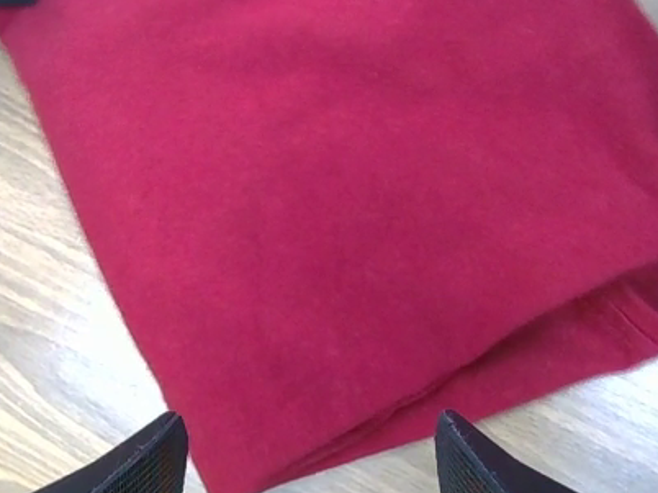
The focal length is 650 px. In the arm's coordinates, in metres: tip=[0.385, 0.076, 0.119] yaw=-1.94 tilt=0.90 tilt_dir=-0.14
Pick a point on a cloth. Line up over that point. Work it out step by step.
Cloth: pixel (388, 189)
Going straight down, the gripper lands at: (389, 391)
Offset right in the picture ≈ 0.000 m
Offset up in the picture ≈ 0.076 m
Picture right, in the arm's axes = (cos(yaw), sin(yaw)) = (cos(-1.94), sin(-1.94)) = (-0.361, -0.933)
Picture up, in the arm's axes = (-sin(yaw), cos(yaw)) = (0.933, -0.361)
Move = offset right · picture right + offset up · picture up = 0.000 · (-0.361, -0.933) + 0.076 · (0.933, -0.361) = (0.071, -0.027) m
Target = tip + move = (0.385, 0.076) + (0.071, -0.027) = (0.456, 0.049) m
Distance to move = √(0.071² + (-0.027)²) = 0.076 m
Lined up already (within 0.02 m)? 0.076 ≥ 0.02, so no
